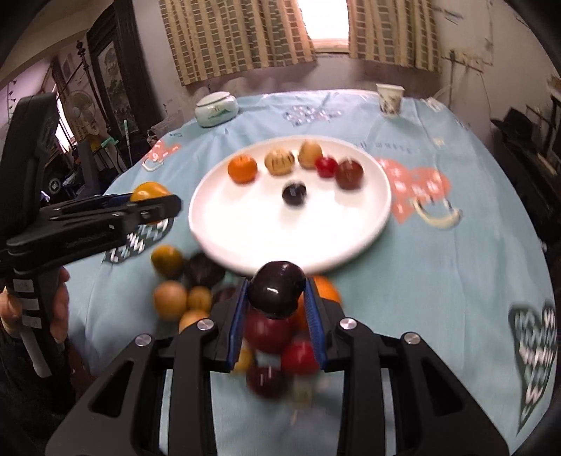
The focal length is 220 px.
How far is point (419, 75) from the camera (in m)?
0.72
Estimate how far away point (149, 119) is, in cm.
134.2
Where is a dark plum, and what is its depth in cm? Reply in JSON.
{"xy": [277, 291], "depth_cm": 10.7}
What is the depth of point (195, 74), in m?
1.07
